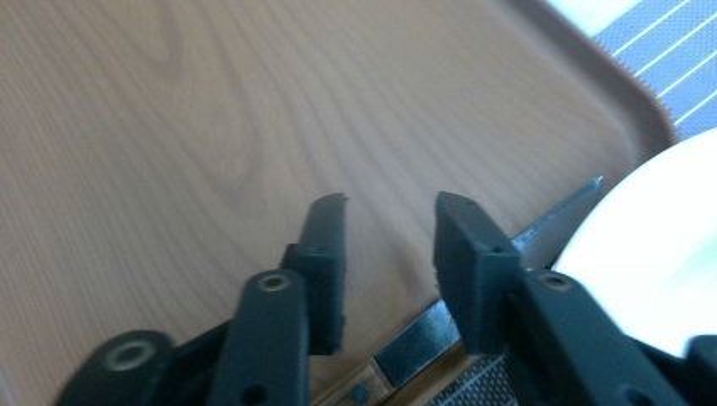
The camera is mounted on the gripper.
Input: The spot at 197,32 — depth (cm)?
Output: 17.0
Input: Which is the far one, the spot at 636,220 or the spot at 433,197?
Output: spot at 433,197
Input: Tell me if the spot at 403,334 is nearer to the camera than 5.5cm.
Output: No
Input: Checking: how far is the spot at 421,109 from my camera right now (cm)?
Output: 15.5
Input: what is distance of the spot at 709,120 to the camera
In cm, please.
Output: 15.3
